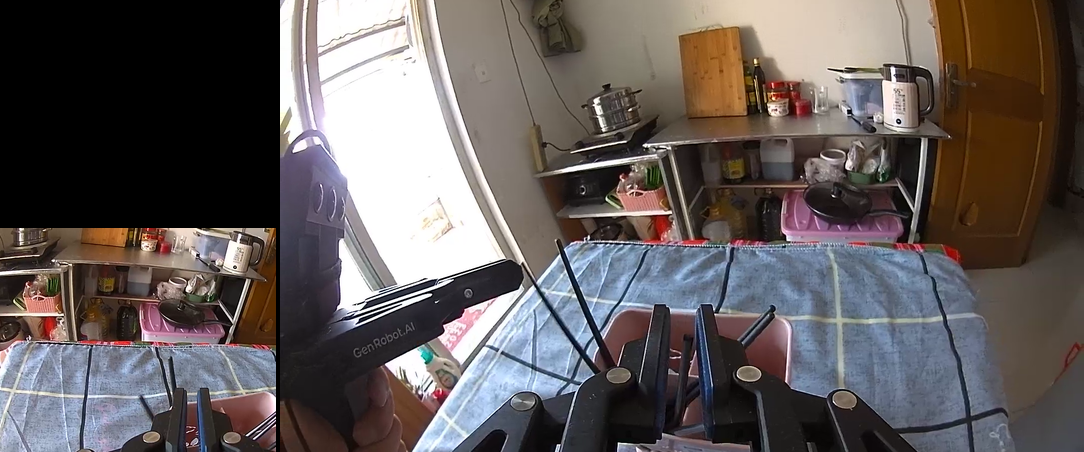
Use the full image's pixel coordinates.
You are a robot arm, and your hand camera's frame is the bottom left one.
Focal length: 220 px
<question>Estimate the distance from the camera to the pink utensil basket at (245, 409). In centimetres, please.</question>
<answer>25.7</answer>
<question>Estimate the distance from the camera to the spot at pixel (18, 283). In centimetres, please.</question>
<answer>117.2</answer>
<question>Estimate the distance from the camera to the blue checked tablecloth at (54, 391). In centimetres, please.</question>
<answer>40.9</answer>
<question>Estimate the distance from the camera to the spot at pixel (98, 414). In centimetres, please.</question>
<answer>37.3</answer>
<question>Estimate the distance from the camera to the spot at pixel (11, 324). In centimetres, please.</question>
<answer>135.4</answer>
<question>Estimate the distance from the camera to the spot at pixel (101, 262). In centimetres, please.</question>
<answer>104.6</answer>
<question>Of the spot at pixel (239, 271) and the spot at pixel (201, 404), which sits deeper in the scene?</question>
<answer>spot at pixel (239, 271)</answer>
<question>Give the depth of the spot at pixel (151, 243) relative to the camera. In centimetres, please.</question>
<answer>126.4</answer>
